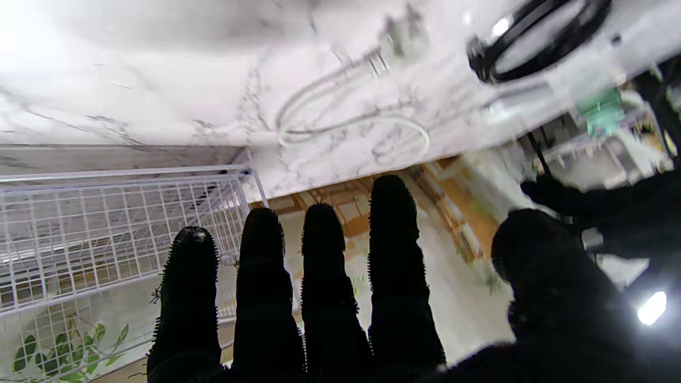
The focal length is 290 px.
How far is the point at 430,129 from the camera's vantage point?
494mm

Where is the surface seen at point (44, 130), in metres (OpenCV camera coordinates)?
(-0.185, -0.041, 0.184)

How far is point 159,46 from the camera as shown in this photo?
0.157m

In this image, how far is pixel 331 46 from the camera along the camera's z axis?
0.685 ft

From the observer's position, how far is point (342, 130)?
0.363 meters

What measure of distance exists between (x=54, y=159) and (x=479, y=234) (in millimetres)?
1121

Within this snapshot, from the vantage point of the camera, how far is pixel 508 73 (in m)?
0.320

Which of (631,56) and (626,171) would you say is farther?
(626,171)

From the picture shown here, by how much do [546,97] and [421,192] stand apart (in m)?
0.544

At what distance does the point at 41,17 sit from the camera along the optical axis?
0.123 meters

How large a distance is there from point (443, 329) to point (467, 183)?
2.180ft

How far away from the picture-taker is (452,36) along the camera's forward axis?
251 millimetres

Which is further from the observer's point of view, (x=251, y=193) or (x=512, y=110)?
(x=512, y=110)

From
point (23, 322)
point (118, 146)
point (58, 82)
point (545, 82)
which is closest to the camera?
point (58, 82)

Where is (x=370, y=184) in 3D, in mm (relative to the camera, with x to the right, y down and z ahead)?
(126, -35, 1000)

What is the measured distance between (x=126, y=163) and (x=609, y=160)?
3402mm

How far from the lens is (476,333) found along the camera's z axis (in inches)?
32.93

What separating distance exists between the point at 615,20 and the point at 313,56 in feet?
1.274

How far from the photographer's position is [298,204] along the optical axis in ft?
2.790

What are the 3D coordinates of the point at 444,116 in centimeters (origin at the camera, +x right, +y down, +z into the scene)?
(17.6, -12.3, 46.0)

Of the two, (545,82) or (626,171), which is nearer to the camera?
(545,82)

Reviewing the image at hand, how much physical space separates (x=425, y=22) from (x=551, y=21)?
5.92 inches

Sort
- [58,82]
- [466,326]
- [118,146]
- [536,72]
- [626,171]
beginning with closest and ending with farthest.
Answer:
[58,82] → [118,146] → [536,72] → [466,326] → [626,171]
